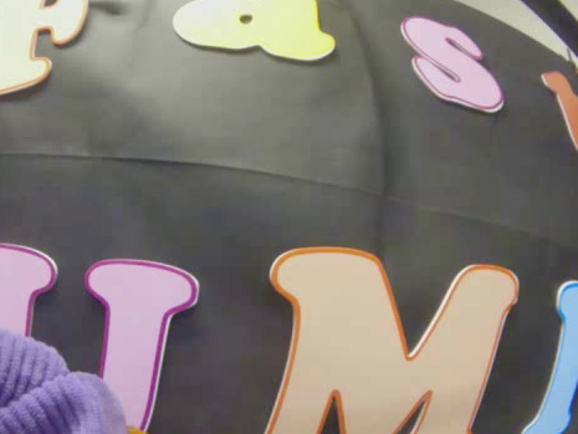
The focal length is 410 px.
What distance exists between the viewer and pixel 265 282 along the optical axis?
411 millimetres

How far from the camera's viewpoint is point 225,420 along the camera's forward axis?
0.365 metres

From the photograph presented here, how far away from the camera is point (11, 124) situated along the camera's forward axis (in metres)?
0.424

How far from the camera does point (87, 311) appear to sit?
1.228 feet

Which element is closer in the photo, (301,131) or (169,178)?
(169,178)

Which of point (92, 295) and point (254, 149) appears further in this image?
point (254, 149)

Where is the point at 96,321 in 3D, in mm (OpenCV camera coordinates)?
(-202, 128, 373)

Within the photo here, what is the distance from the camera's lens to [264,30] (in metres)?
0.544

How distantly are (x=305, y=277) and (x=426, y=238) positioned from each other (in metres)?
0.177

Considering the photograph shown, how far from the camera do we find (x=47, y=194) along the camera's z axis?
1.321 feet

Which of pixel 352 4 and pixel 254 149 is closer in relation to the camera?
pixel 254 149

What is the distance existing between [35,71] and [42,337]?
432 millimetres

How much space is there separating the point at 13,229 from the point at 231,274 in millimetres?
268

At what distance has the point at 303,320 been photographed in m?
0.389

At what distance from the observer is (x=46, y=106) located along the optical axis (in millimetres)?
441

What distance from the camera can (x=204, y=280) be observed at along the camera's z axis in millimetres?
402

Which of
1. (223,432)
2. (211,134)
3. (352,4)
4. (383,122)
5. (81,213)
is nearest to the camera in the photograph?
(223,432)

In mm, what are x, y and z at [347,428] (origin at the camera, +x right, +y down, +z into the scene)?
(90, 250, 387)

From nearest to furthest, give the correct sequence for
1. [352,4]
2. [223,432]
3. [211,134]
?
1. [223,432]
2. [211,134]
3. [352,4]

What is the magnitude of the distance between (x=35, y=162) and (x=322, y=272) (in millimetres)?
369

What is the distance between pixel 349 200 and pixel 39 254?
1.199 feet

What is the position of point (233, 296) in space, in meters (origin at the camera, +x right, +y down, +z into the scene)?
(-0.056, 0.093, 0.401)

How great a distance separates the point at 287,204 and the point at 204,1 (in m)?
0.405
